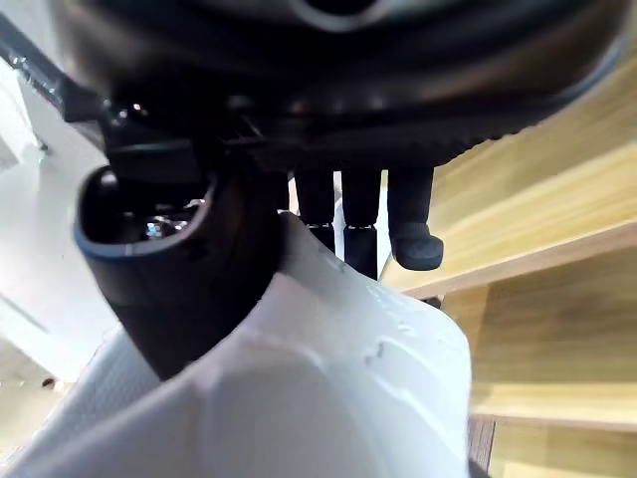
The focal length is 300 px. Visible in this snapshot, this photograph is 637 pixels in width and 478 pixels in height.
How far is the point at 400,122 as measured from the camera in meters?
0.051

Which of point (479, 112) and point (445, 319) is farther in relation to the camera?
point (445, 319)

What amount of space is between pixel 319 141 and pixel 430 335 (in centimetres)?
5.0

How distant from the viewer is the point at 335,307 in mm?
65

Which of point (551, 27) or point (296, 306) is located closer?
point (551, 27)

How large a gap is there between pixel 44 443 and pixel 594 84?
102 mm

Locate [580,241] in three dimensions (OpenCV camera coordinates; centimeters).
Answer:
(15.7, 0.0, 18.4)

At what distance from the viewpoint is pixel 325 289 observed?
6.7 centimetres

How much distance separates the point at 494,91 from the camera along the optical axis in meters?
0.046

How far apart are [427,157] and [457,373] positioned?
0.162 ft

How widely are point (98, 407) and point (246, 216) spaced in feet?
0.136

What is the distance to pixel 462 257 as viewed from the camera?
0.885 feet

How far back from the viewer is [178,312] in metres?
0.052

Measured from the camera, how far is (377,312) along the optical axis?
0.069 m

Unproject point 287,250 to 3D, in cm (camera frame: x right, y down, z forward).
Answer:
(-0.9, 0.2, 7.1)

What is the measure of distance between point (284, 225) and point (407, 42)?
0.155ft

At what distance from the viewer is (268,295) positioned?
0.198 ft

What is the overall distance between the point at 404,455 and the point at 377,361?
0.016 metres

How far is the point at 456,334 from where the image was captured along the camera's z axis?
0.076 metres

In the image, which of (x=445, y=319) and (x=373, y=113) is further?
(x=445, y=319)

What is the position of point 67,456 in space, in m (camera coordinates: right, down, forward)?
(-0.037, 0.031, 0.043)
